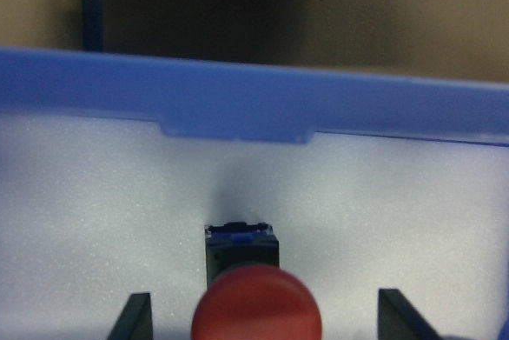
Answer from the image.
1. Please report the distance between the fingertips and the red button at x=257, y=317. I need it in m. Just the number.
0.030
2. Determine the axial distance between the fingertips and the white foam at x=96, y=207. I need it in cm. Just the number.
3.2
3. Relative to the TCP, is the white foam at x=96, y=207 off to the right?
no
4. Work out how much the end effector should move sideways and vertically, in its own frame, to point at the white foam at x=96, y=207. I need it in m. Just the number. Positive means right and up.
-0.076, 0.031
